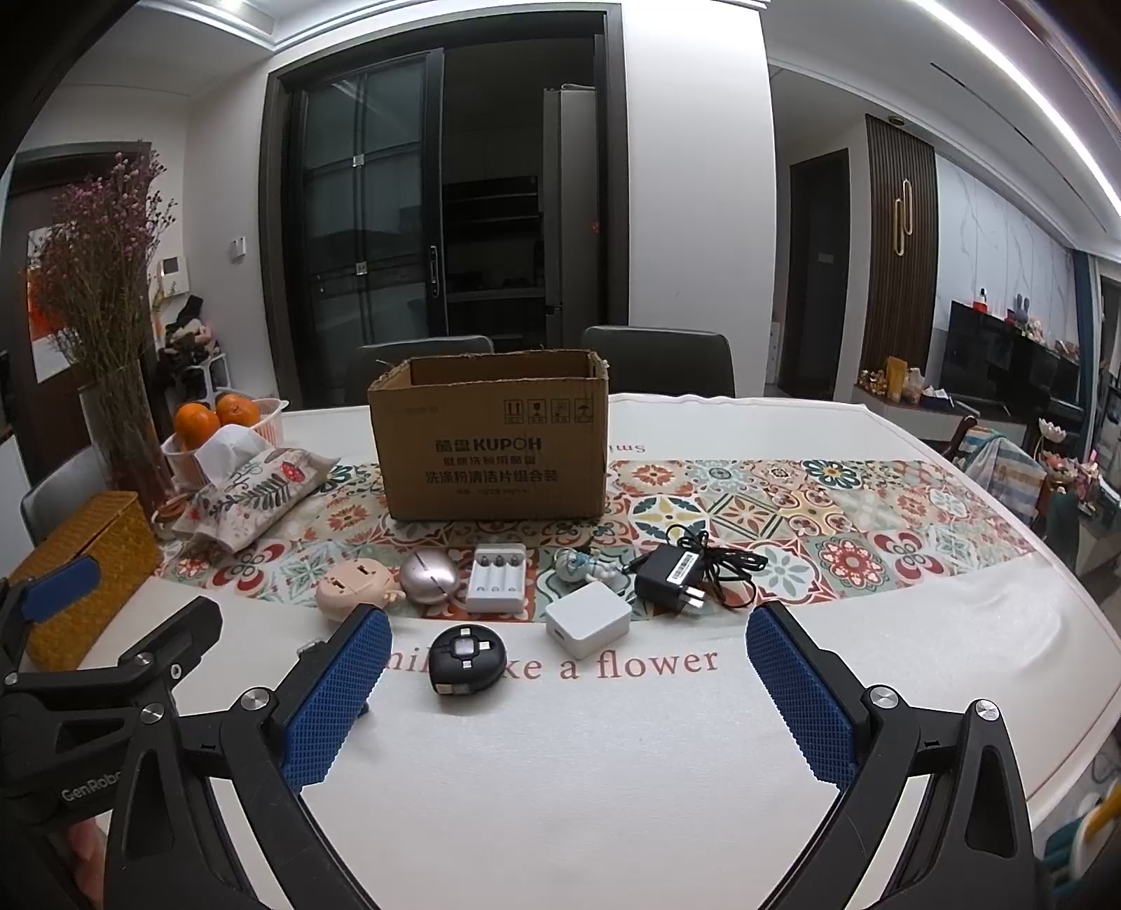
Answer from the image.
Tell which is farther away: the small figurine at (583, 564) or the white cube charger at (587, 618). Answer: small figurine
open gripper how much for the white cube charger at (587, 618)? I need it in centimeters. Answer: 5.9
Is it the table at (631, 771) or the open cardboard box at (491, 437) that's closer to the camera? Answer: table
